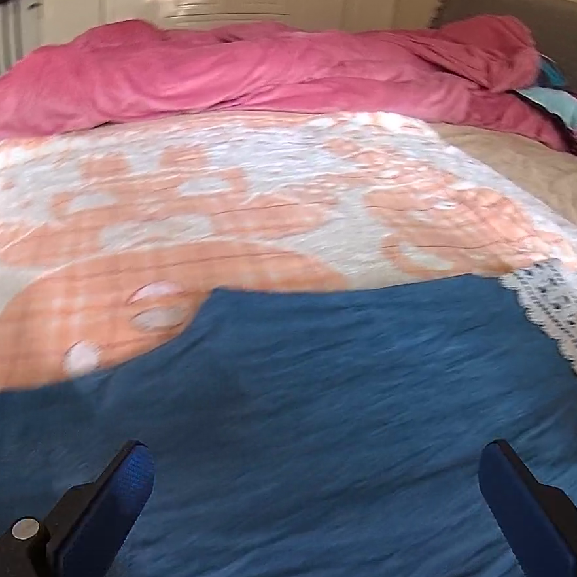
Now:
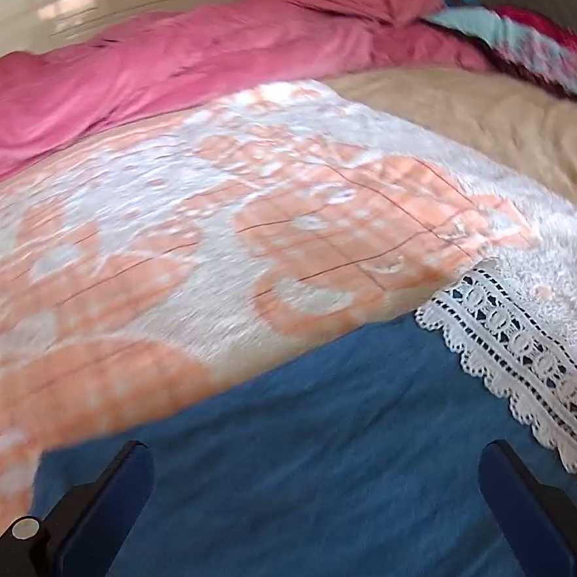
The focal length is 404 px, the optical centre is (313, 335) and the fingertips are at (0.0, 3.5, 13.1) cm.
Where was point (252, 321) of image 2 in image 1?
[381, 260]
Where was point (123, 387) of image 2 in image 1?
[276, 275]
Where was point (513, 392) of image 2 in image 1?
[561, 338]
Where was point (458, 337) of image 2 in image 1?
[525, 299]
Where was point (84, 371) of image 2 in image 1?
[239, 259]
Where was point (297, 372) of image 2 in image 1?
[418, 290]
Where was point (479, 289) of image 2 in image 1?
[544, 273]
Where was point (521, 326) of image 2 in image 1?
[569, 301]
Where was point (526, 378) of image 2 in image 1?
[571, 332]
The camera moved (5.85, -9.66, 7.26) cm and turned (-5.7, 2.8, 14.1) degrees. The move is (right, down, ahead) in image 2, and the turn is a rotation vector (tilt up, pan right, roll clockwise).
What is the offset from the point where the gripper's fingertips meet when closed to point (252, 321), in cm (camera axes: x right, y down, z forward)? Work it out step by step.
In image 1: (381, 260)
Lens distortion: small
Corrected for the turn = (381, 260) rotated by (5.7, -2.8, -14.1) degrees = (337, 206)
Disparity in y = 206 − 321 = -115 px
Pixels from centre = 206 − 335 = -129 px
Depth = (focal length × move down − pixels from centre × move ahead) ÷ disparity = (404 × (-9.66) − (-129) × 7.26) ÷ (-115) = (-3902.64 − (-936.54)) ÷ (-115) = -2966.1 ÷ (-115) = 25.8 cm
Right of the camera = (x − centre x) × depth ÷ focal length = (252 − 313) × 25.8 ÷ 404 = -3.9 cm
Down from the camera = (y − centre y) × depth ÷ focal length = (321 − 335) × 25.8 ÷ 404 = -0.9 cm
From the fingertips = (right, down, depth) − fingertips = (-3.9, -0.9, 25.8) − (0.0, 3.5, 13.1) = (-3.9, -4.4, 12.7) cm
Between the fingers? no
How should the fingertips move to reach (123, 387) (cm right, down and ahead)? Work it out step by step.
In image 1: (276, 275)
Lens distortion: noticeable, but triangulation still works here
Corrected for the turn = (276, 275) rotated by (5.7, -2.8, -14.1) degrees = (236, 247)
Disparity in y = 247 − 387 = -140 px
Pixels from centre = 247 − 335 = -88 px
Depth = (focal length × move down − pixels from centre × move ahead) ÷ disparity = (404 × (-9.66) − (-88) × 7.26) ÷ (-140) = (-3902.64 − (-638.88)) ÷ (-140) = -3263.76 ÷ (-140) = 23.3 cm
Right of the camera ≈ -12.0 cm
Down from the camera ≈ 3.3 cm
From the fingertips = (right, down, depth) − fingertips = (-12.0, 3.3, 23.3) − (0.0, 3.5, 13.1) = (-12.0, -0.2, 10.2) cm
Between the fingers? no
